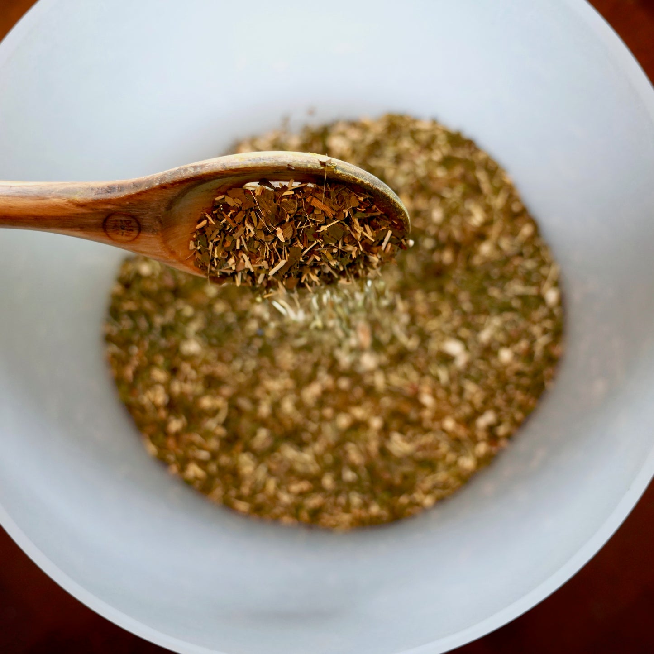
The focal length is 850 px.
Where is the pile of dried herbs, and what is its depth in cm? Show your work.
Position in the image: (351, 348)
Opposite edges: (148, 449), (547, 250)
Size in the image = √((547 - 148)² + (449 - 250)²) = 446 px
Actual size ≈ 12.5 cm
Distance from the camera = focal length × actual size / size in the image = 850 × 12.5 / 446 = 23.8 cm
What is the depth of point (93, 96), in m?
0.232
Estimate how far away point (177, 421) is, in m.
0.238
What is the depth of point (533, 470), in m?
0.232
